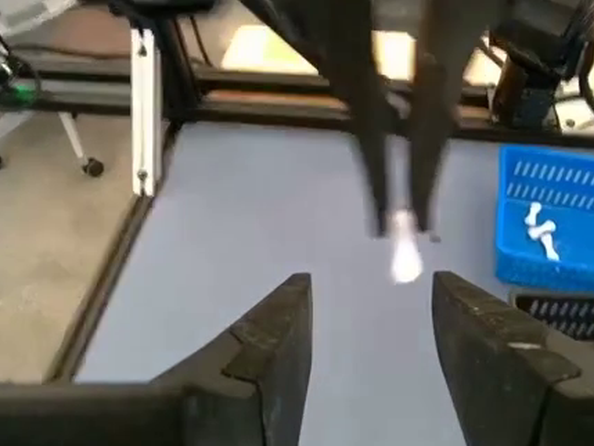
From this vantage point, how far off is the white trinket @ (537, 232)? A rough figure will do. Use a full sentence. Along the camera's viewing axis, the white trinket @ (537, 232) is 38 cm out.
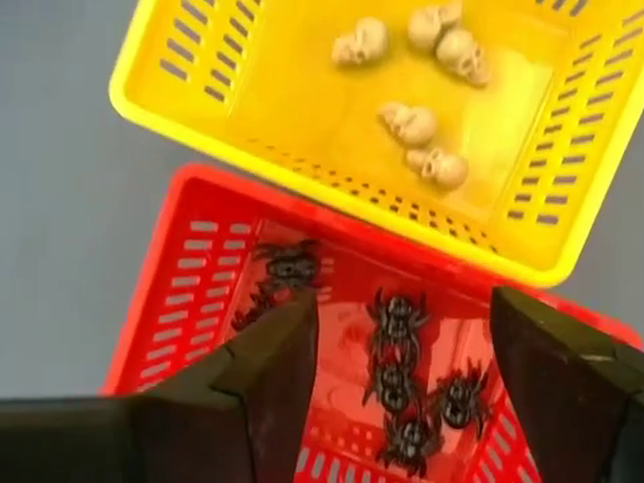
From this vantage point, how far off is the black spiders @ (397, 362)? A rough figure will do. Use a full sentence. Along the camera's viewing axis, the black spiders @ (397, 362) is 19 cm out.
